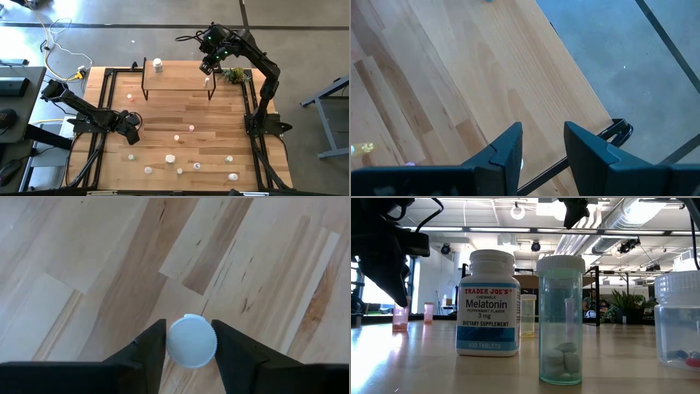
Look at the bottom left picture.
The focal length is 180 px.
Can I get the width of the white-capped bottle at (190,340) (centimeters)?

It's about 2.7 centimetres across.

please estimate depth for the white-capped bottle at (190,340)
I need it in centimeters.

The white-capped bottle at (190,340) sits about 9.2 centimetres away.

